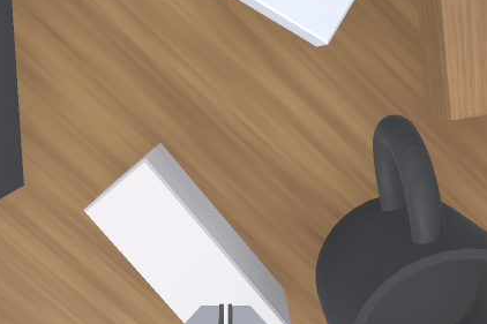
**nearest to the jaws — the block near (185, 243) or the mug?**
the block

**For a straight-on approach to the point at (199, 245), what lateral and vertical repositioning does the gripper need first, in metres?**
left 0.009 metres; up 0.004 metres

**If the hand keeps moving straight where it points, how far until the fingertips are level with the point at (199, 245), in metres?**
~0.059 metres

